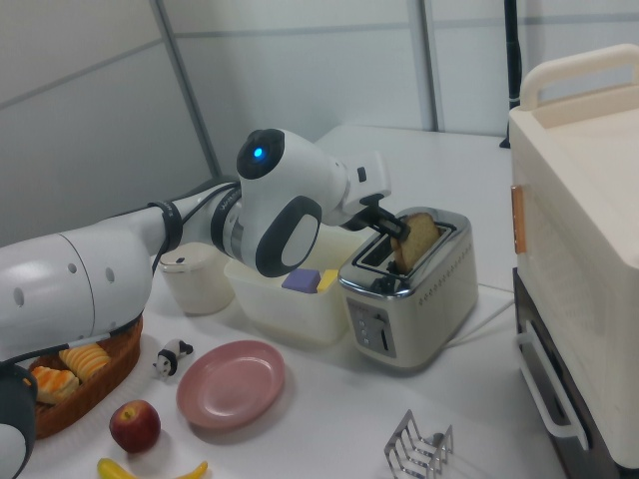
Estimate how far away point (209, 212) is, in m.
0.79
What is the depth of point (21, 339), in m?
0.54
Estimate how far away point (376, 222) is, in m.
0.89
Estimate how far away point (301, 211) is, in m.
0.74
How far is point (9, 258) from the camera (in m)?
0.55
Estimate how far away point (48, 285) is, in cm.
54.5
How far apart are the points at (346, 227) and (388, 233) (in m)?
0.10
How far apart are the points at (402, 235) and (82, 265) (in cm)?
48.8
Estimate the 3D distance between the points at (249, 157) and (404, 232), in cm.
29.3
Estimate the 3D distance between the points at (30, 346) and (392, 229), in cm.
51.8
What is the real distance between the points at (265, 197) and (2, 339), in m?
0.32
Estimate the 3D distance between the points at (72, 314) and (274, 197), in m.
0.27
